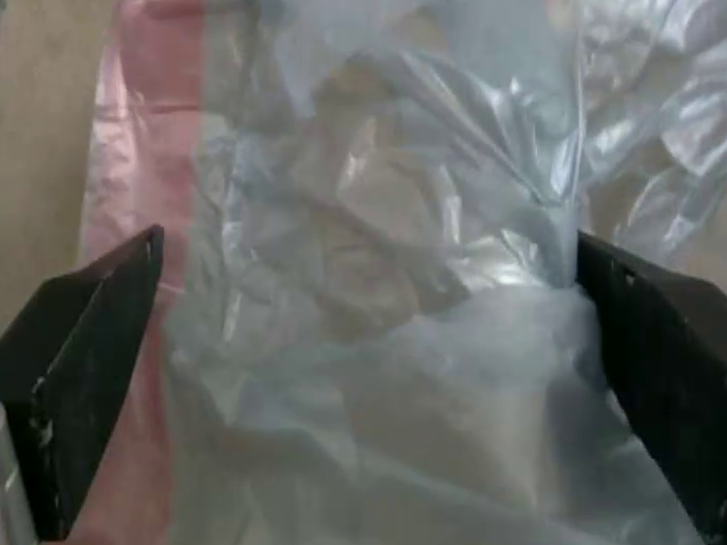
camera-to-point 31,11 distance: 13.7 inches
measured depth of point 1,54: 13.2 inches
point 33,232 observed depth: 12.5 inches
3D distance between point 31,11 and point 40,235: 5.3 inches
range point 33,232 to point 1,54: 4.3 inches
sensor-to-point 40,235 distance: 12.5 inches
